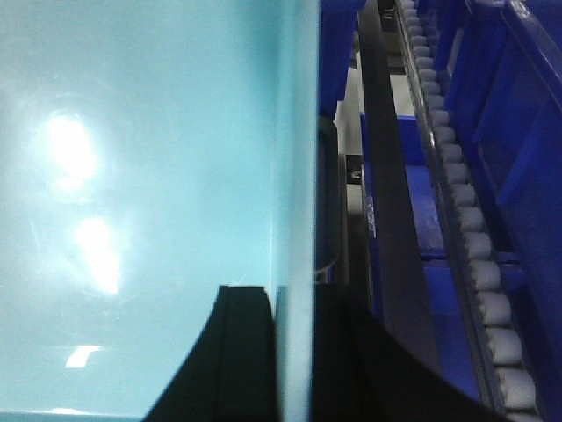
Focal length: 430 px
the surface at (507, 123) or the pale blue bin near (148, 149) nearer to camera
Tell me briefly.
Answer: Closer: the pale blue bin near (148, 149)
